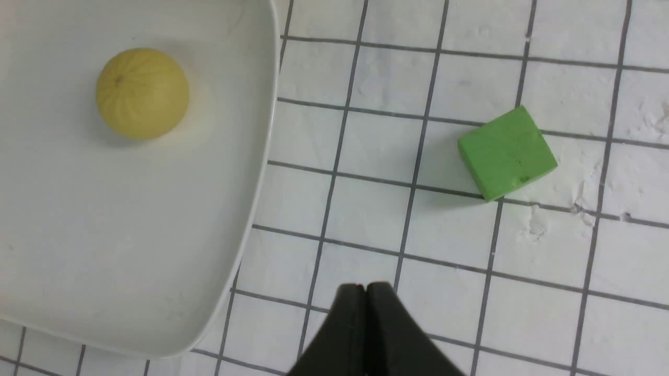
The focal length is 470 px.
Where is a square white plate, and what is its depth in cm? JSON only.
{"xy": [131, 251], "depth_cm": 30.1}
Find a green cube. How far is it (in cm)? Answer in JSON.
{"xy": [506, 152], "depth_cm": 22.9}
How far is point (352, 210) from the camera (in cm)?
28.1
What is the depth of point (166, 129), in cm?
28.9
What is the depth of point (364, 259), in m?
0.28
